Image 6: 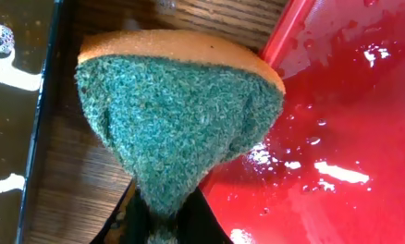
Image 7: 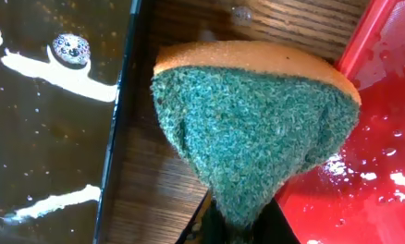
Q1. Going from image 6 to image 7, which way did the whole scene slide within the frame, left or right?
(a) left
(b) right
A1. b

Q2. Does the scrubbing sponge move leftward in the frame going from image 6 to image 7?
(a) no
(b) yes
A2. a

